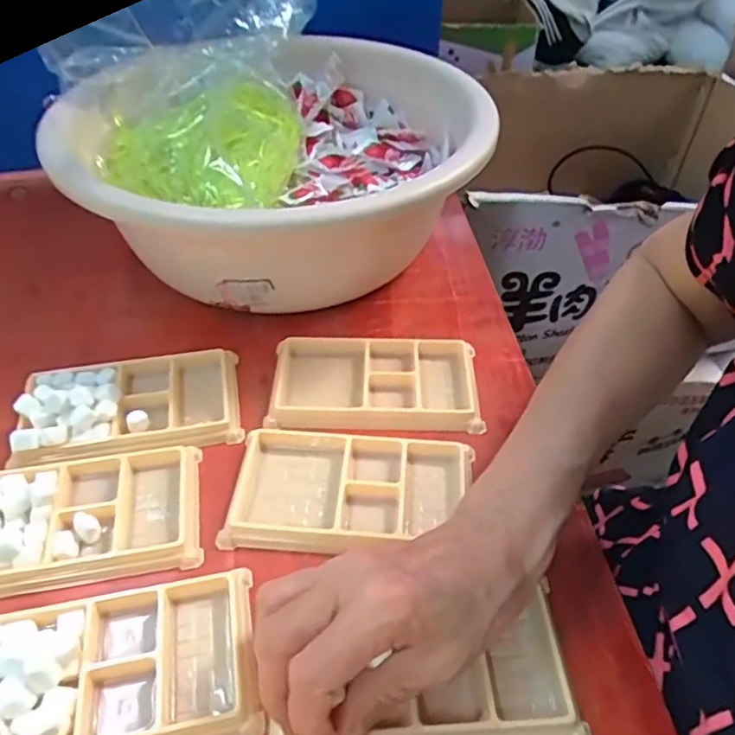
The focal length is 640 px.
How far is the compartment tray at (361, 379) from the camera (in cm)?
42.3
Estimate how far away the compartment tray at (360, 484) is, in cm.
36.7
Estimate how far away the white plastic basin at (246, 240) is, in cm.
49.4
